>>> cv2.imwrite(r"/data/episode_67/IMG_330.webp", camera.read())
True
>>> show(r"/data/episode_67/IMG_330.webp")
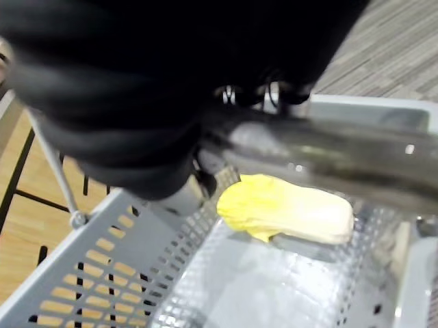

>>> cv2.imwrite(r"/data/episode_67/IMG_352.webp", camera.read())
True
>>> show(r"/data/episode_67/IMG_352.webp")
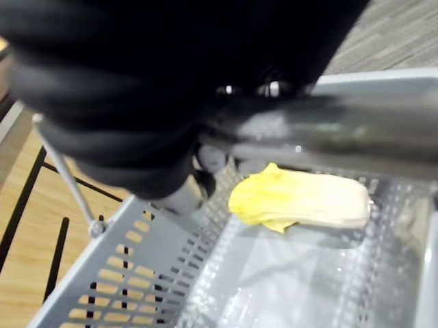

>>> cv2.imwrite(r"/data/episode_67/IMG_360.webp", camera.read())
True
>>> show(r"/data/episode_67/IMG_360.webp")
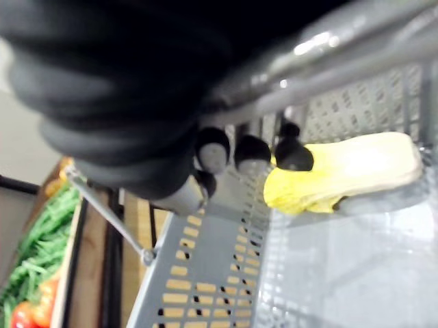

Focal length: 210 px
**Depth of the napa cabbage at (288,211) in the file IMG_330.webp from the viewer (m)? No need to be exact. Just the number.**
0.27

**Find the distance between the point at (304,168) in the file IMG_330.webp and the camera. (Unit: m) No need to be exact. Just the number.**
0.07

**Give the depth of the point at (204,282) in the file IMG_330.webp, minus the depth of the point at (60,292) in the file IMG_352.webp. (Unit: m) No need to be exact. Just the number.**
0.12

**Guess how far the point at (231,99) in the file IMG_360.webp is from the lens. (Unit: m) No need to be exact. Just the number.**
0.07

